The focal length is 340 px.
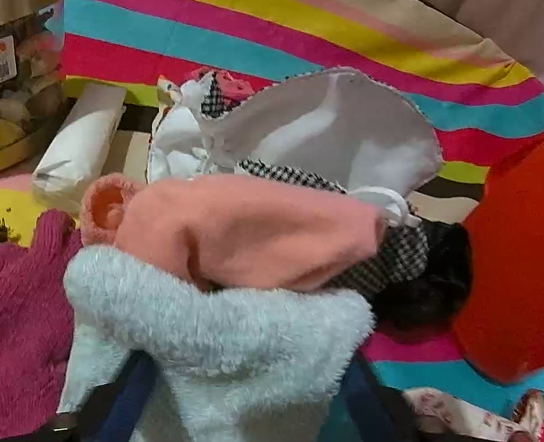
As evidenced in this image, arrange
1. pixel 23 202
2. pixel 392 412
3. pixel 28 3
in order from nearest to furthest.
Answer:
pixel 392 412 → pixel 28 3 → pixel 23 202

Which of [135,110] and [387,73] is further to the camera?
[387,73]

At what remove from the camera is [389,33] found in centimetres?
44.3

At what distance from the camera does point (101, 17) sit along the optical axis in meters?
0.34

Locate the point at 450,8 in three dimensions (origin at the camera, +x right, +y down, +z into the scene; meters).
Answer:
(0.301, -0.363, 0.437)

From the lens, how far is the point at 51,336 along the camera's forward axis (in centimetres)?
11.0

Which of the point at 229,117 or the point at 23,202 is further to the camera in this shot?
the point at 23,202

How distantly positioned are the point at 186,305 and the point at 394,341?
0.15m

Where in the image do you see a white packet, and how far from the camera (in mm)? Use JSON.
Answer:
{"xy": [79, 145], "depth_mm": 188}

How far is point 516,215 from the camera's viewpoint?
0.17 m

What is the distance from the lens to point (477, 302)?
7.26 inches

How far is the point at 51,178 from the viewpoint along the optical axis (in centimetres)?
17.3

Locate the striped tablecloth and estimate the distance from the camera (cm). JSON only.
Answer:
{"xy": [196, 28], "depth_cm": 38.8}

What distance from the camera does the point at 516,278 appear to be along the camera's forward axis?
0.16 meters

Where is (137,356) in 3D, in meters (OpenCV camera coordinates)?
(-0.039, 0.039, 0.089)

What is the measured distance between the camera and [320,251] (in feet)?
0.34

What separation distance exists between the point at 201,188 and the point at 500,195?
192mm

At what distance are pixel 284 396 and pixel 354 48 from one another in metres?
0.48

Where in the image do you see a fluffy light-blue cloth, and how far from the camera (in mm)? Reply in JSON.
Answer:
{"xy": [241, 340], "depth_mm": 93}

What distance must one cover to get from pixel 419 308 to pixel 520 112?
0.47m
